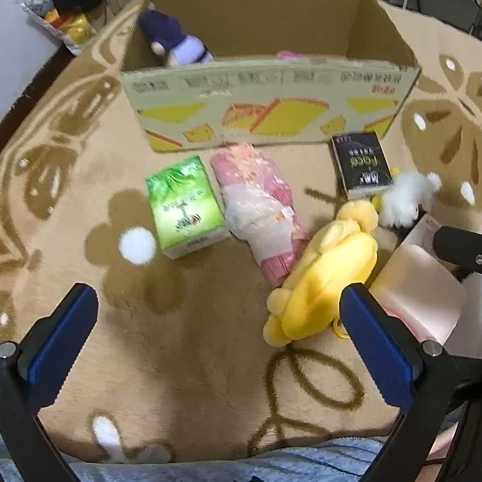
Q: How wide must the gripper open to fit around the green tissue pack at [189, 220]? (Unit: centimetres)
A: about 5.1 cm
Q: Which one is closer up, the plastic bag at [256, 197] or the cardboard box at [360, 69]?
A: the cardboard box
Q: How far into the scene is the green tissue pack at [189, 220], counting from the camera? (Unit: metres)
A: about 0.223 m
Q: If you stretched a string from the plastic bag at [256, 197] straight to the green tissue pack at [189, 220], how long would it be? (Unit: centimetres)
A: about 5.8 cm
